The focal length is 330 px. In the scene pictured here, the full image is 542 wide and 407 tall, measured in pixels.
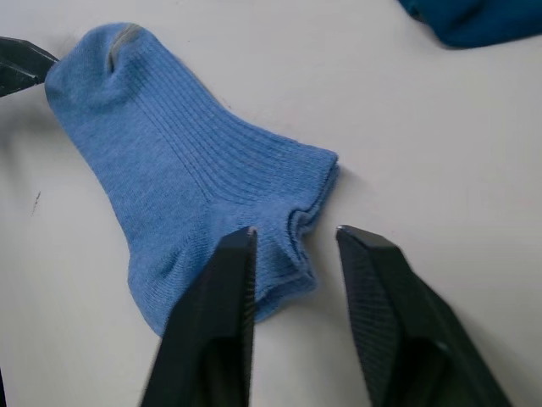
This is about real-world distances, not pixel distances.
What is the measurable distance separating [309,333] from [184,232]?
0.069 m

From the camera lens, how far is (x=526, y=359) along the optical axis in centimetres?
10.0

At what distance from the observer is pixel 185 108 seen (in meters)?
0.188

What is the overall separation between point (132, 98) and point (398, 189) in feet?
0.541

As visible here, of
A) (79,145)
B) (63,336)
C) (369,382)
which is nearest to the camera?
(369,382)

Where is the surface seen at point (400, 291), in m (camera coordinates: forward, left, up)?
(0.065, -0.026, -0.017)

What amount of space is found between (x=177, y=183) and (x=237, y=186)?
34 mm

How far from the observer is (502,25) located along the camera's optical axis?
0.486ft

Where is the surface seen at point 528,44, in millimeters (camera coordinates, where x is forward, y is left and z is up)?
(146, -116, 71)

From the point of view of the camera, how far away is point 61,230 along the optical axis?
18.5 centimetres

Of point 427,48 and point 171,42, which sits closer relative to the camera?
point 427,48

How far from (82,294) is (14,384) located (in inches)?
1.85

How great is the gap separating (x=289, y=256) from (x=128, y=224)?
9.3 centimetres

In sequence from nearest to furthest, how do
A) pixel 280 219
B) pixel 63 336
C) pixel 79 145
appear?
pixel 280 219 → pixel 63 336 → pixel 79 145

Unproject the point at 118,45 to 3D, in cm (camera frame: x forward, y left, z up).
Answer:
(20.5, 9.5, 9.9)

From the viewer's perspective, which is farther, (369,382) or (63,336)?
(63,336)

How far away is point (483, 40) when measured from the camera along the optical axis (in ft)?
0.495

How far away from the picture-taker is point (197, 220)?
149 mm

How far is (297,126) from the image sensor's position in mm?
164

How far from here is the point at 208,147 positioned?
0.553 feet

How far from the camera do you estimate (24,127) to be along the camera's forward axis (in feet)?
0.796

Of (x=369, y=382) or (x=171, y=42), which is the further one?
(x=171, y=42)
